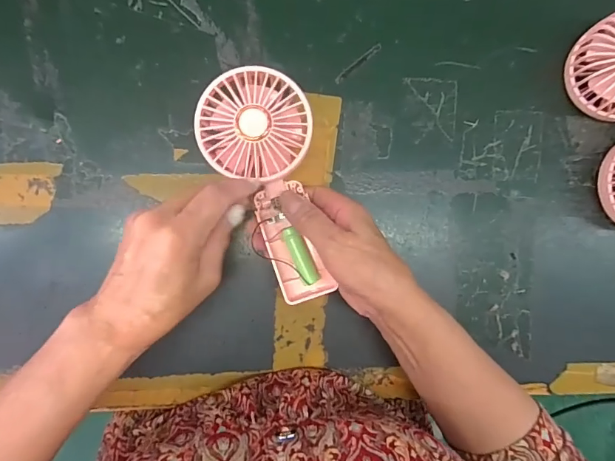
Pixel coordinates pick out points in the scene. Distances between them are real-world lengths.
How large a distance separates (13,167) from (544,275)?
1.543 feet

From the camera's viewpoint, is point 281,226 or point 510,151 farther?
point 510,151

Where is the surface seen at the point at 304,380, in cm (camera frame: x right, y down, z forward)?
(-0.2, 11.9, 33.1)

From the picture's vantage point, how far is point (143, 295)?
0.840ft

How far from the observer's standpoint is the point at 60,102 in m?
0.34

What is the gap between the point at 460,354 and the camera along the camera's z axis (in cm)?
29.8

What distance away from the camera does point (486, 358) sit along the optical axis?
31.4cm

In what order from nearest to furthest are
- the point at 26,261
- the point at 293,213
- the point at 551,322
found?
1. the point at 293,213
2. the point at 26,261
3. the point at 551,322

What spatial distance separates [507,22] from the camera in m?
0.37

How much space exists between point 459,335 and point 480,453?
9.4 cm

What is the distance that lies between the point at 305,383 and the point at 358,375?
0.206 ft

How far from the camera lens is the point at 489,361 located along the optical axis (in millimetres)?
314

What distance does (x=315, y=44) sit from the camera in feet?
1.18

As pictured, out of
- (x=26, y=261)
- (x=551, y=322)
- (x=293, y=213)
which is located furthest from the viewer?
(x=551, y=322)

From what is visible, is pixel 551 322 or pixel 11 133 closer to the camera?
pixel 11 133

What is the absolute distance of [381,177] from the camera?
36.9cm

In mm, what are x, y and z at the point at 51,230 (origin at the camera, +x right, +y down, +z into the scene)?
(-214, 0, 350)

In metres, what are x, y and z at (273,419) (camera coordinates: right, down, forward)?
(-0.024, 0.132, 0.293)

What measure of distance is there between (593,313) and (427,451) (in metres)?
0.24

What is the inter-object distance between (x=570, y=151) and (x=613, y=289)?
0.452 ft

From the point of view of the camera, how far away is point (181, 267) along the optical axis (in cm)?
25.4

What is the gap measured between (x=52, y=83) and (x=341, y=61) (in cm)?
24.1

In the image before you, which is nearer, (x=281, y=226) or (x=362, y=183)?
(x=281, y=226)
